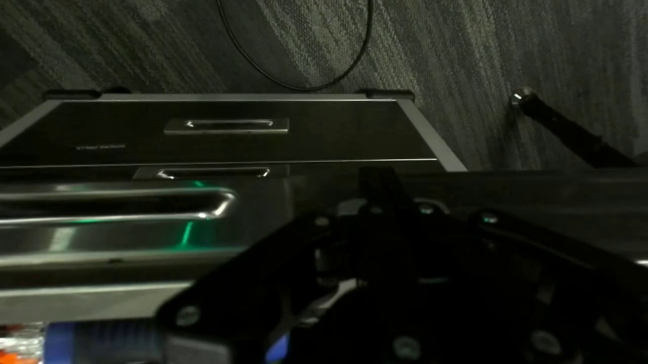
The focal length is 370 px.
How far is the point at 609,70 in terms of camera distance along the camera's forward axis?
111.1 centimetres

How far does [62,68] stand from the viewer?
94.4 centimetres

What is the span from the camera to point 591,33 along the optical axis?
105.9 centimetres

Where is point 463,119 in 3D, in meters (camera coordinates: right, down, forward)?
(0.418, -0.180, 1.136)

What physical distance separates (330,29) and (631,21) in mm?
871

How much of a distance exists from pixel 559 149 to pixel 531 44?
37.7cm

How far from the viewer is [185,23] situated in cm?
92.6

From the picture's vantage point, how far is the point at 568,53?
1.076 m

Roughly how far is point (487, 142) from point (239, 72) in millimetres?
790

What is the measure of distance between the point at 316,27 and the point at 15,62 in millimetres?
760

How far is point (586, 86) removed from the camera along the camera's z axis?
1125 mm

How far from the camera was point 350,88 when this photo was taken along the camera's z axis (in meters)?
1.057

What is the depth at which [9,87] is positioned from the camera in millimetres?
947

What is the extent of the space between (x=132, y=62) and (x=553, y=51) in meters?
1.165

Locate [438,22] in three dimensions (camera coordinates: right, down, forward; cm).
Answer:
(30.0, -42.1, 100.0)

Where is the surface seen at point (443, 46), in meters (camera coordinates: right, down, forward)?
(0.324, -0.368, 1.031)

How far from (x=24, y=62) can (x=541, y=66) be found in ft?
4.583

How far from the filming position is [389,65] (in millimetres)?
1037
